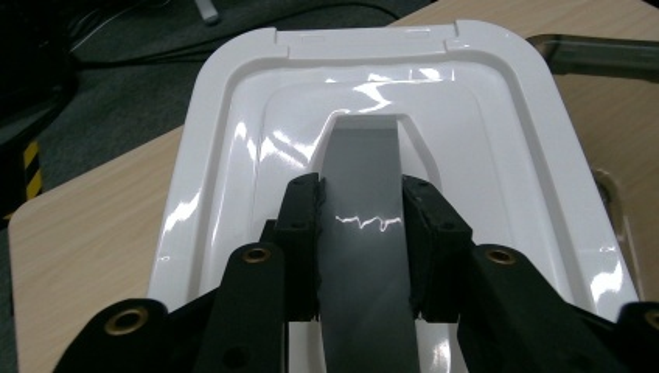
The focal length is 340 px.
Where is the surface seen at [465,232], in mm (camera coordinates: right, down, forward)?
(31, 10, 76)

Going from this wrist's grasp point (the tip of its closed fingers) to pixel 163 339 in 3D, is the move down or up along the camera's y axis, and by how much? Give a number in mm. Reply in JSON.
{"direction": "down", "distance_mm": 19}

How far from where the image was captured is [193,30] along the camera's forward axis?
1541mm

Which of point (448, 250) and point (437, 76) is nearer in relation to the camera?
point (448, 250)

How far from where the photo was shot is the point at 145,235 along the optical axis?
34.4cm

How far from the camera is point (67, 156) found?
125.1 cm

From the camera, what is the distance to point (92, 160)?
1.23 m

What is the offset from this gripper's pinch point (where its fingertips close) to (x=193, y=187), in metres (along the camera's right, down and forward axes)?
(-0.077, -0.007, 0.054)

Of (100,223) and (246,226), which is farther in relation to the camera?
(100,223)

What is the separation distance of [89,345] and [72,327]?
1.109 ft

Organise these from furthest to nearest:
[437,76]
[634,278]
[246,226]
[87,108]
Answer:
[87,108], [634,278], [437,76], [246,226]

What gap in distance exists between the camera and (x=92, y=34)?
161.5 cm

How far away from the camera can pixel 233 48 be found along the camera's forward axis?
0.21m

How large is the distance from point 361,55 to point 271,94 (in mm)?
59

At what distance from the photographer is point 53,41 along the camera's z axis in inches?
54.24

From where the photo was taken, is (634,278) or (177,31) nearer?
(634,278)

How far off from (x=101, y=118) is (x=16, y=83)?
1.246 feet

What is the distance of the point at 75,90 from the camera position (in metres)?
1.42

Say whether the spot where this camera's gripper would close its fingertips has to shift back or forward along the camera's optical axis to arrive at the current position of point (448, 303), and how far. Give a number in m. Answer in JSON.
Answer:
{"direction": "back", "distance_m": 0.033}

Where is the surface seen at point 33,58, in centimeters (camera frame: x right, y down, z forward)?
(-116.2, -50.4, 131.5)

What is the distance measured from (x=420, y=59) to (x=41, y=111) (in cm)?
174.7

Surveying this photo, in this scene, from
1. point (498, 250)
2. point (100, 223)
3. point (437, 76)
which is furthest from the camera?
point (100, 223)

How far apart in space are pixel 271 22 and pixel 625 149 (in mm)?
1477

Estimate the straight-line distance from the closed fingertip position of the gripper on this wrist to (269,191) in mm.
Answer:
72

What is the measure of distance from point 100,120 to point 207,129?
1.44m

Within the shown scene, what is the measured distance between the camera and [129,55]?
150.7 centimetres

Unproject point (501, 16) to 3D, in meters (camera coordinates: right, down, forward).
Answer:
(0.231, -0.230, 0.452)
